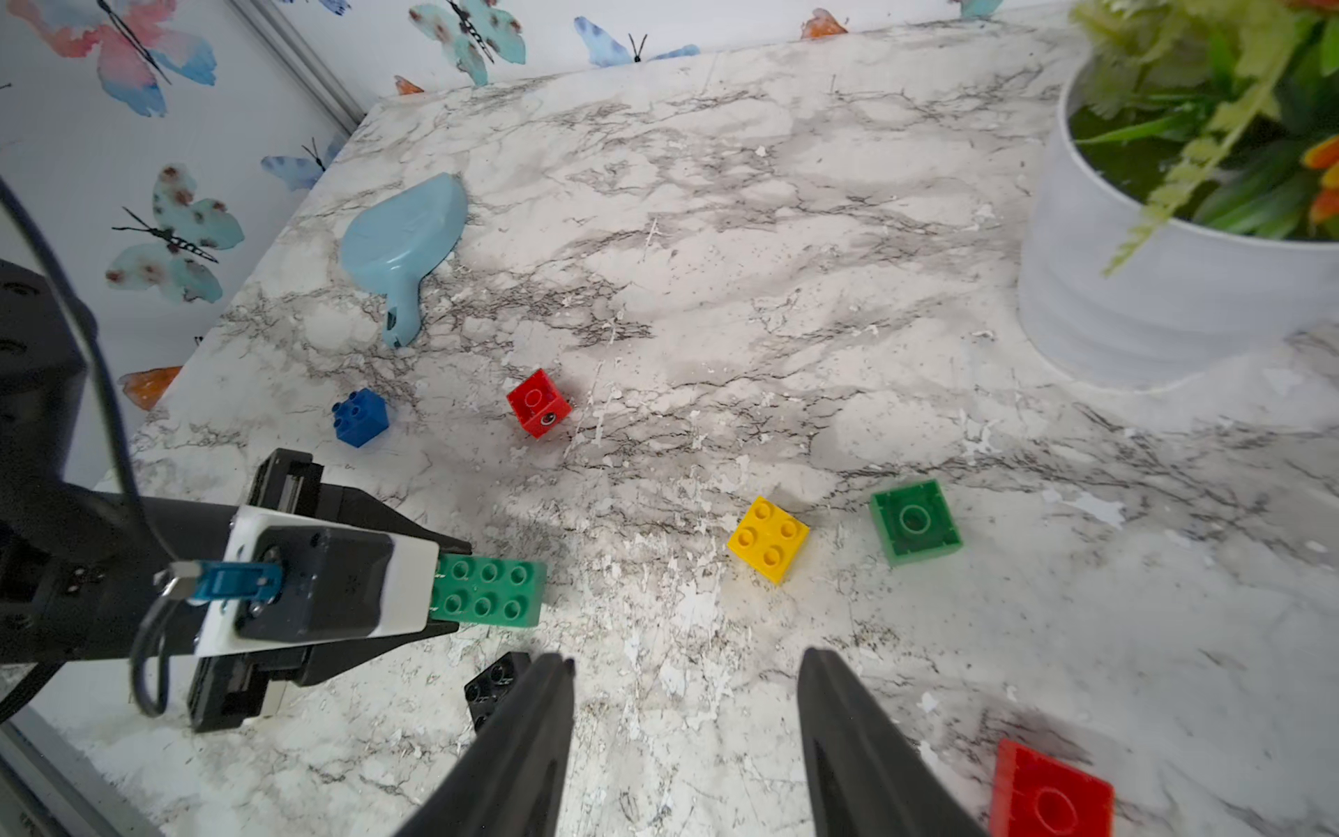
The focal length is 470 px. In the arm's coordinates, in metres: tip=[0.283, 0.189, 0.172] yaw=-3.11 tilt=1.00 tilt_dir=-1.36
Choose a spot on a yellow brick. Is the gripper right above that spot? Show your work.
Yellow brick: at (769, 539)
Going straight down, the gripper lands at: (763, 693)
Offset right in the image ~ 0.011 m
Offset up in the image ~ 0.065 m
Image right, in the arm's axes = (cos(yaw), sin(yaw)) = (cos(-3.11), sin(-3.11)) = (-1.000, -0.032)
Image up, in the arm's axes = (-sin(yaw), cos(yaw)) = (0.032, -1.000)
Move = offset right * image right + offset up * image up = 0.011 * (-1.000, -0.032) + 0.065 * (0.032, -1.000) = (-0.009, -0.065) m
New position = tip + move = (0.283, 0.189) + (-0.009, -0.065) = (0.274, 0.124) m
Distance to move = sqrt((-0.009)**2 + (-0.065)**2) = 0.066 m
Lined up (within 0.02 m)? 0.066 >= 0.02, so no
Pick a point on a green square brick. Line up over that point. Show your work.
Green square brick: at (914, 521)
Going straight down, the gripper lands at: (763, 693)
Offset right in the image ~ 0.082 m
Offset up in the image ~ 0.069 m
Image right, in the arm's axes = (cos(yaw), sin(yaw)) = (cos(-3.11), sin(-3.11)) = (-1.000, -0.032)
Image up, in the arm's axes = (-sin(yaw), cos(yaw)) = (0.032, -1.000)
Move = offset right * image right + offset up * image up = 0.082 * (-1.000, -0.032) + 0.069 * (0.032, -1.000) = (-0.080, -0.072) m
New position = tip + move = (0.283, 0.189) + (-0.080, -0.072) = (0.203, 0.117) m
Distance to move = sqrt((-0.080)**2 + (-0.072)**2) = 0.108 m
Lined up already (within 0.02 m)? 0.108 >= 0.02, so no
